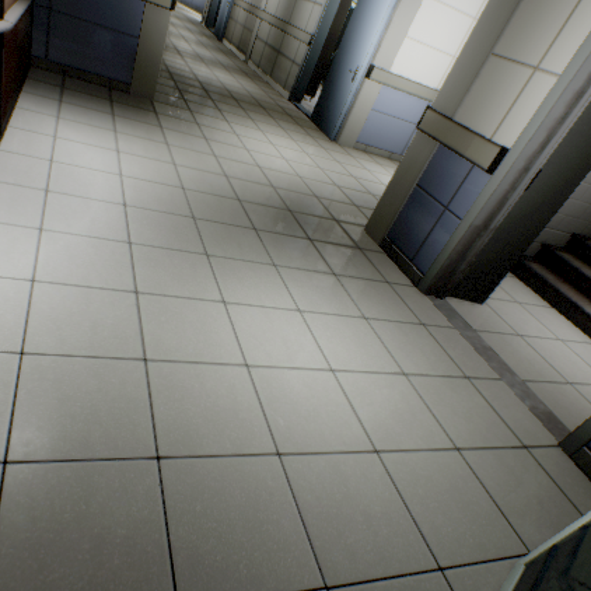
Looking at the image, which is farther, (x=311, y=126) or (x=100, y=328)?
(x=311, y=126)

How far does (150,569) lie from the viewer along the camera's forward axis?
126 cm

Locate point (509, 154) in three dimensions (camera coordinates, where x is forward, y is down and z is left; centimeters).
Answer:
(320, -92, -137)

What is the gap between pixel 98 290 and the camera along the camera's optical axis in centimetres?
217

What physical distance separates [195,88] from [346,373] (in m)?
5.89

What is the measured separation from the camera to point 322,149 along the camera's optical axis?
660cm

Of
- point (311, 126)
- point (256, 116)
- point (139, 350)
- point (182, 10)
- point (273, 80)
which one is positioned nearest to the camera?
point (139, 350)

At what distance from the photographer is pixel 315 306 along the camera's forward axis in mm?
2910

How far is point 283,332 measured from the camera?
2527 millimetres

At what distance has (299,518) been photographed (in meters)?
1.62

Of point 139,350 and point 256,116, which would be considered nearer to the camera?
point 139,350

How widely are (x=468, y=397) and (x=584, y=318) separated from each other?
2.30 meters

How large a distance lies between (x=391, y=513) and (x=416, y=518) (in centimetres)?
11

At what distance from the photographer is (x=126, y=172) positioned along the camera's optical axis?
343 cm

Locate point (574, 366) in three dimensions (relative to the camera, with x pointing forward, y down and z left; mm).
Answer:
(3719, 547, -2087)

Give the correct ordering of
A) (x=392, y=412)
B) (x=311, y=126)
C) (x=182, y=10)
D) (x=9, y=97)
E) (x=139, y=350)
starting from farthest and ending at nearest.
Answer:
(x=182, y=10) > (x=311, y=126) > (x=9, y=97) > (x=392, y=412) > (x=139, y=350)

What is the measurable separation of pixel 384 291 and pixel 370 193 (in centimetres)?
242

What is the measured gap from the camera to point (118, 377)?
5.84 feet

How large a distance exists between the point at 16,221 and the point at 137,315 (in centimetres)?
96

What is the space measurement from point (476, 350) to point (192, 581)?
2.54m

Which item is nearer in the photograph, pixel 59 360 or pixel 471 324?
pixel 59 360

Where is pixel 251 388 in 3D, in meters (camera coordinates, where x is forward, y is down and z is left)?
(2.06, 0.43, 0.21)

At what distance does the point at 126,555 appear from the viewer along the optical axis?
49.6 inches
